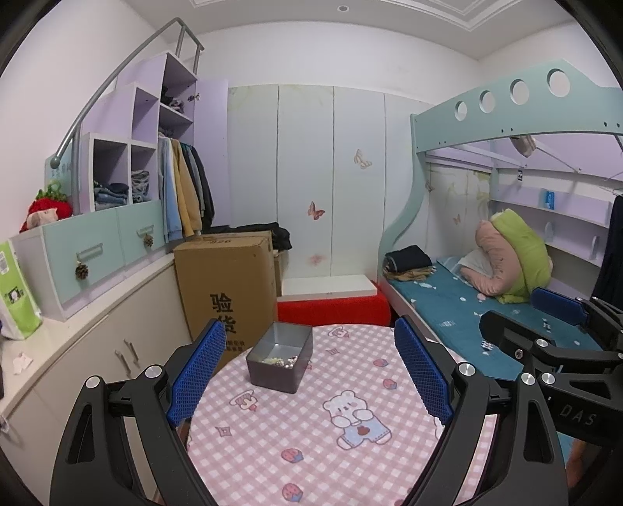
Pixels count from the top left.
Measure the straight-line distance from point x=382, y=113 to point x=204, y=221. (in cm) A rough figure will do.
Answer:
About 150 centimeters.
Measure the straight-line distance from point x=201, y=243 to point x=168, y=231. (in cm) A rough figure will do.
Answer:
About 20 centimeters.
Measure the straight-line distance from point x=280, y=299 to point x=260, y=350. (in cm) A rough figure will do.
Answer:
About 106 centimeters.
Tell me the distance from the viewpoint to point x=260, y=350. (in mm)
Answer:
About 465 millimeters.
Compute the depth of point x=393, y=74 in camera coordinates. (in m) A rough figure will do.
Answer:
About 1.42 meters.
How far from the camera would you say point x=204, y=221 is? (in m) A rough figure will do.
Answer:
About 1.45 meters.
